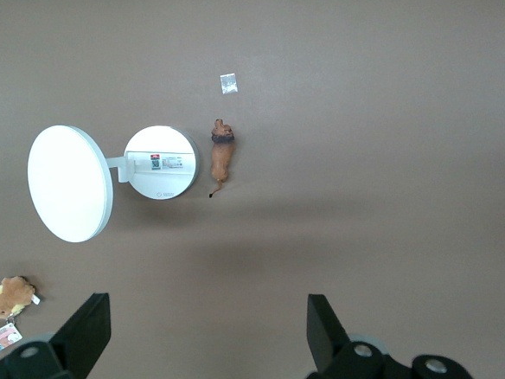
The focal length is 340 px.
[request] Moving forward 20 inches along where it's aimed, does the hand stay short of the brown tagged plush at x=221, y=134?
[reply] No.
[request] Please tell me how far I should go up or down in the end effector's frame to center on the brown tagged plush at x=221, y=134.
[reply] Up 3.6 inches.
